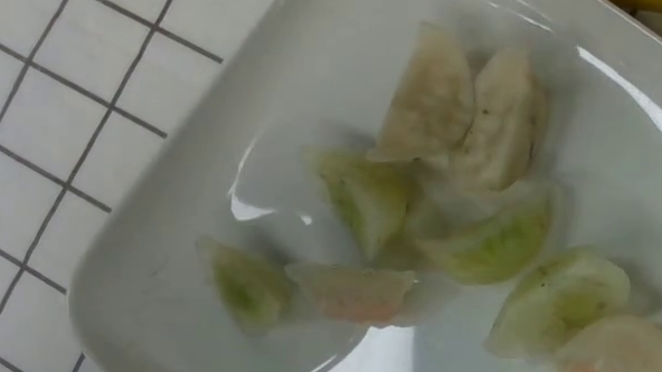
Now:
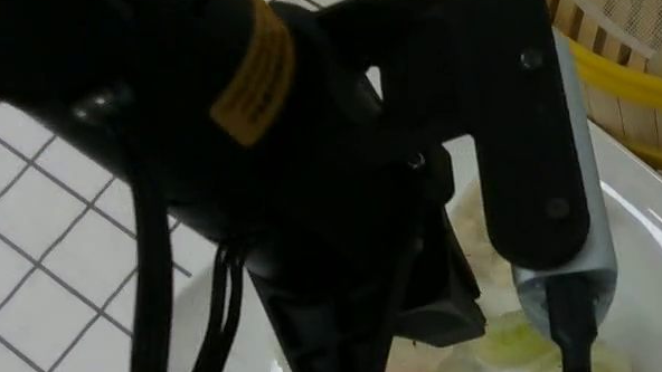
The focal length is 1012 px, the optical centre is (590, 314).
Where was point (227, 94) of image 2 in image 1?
moved
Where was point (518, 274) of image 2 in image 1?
moved
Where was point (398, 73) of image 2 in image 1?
moved
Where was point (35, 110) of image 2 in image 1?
moved
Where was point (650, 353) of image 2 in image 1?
[652, 249]
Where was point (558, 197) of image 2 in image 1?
moved
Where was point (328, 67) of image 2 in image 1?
moved
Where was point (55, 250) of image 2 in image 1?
out of view
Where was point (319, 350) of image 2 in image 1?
moved
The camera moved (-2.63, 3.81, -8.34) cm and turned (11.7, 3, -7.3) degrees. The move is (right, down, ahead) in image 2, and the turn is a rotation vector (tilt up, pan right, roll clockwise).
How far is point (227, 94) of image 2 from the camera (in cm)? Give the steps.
In image 1: it moved, so can't triangulate
Estimated depth ≈ 22.6 cm
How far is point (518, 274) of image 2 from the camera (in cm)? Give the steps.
In image 1: it moved, so can't triangulate
Estimated depth ≈ 26.0 cm
